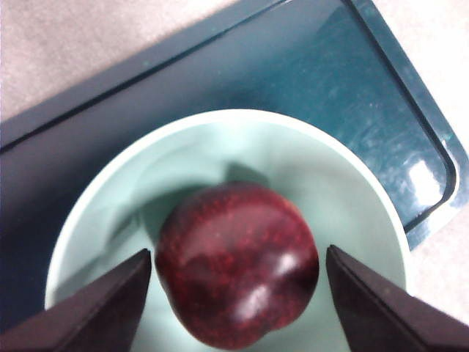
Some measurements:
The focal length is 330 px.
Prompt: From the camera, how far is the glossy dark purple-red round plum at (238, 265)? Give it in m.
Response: 0.105 meters

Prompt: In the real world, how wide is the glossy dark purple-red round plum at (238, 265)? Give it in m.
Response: 0.054 meters

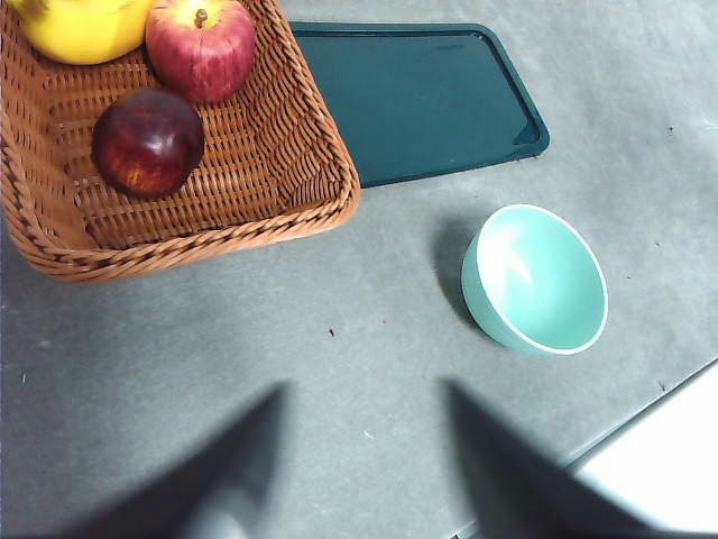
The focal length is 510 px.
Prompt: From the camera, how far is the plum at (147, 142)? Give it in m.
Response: 0.292 meters

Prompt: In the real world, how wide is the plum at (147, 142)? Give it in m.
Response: 0.067 meters

